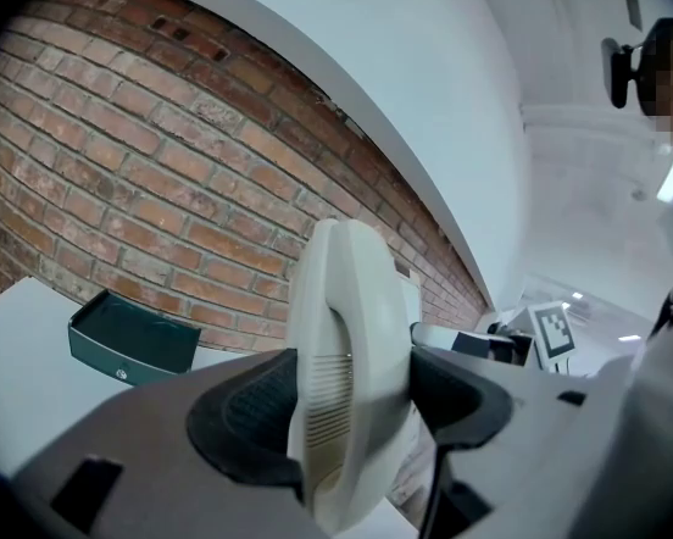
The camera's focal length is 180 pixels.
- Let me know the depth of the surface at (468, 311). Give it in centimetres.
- I'd say 152.3 cm.
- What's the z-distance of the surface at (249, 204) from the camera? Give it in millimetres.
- Roughly 377 mm.
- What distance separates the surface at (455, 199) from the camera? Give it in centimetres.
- Approximately 52.7 cm.
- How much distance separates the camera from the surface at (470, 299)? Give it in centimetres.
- Its depth is about 141.0 cm.
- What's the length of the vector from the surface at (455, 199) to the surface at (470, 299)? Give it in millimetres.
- Approximately 1296 mm.
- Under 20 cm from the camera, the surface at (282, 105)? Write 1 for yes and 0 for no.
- 0
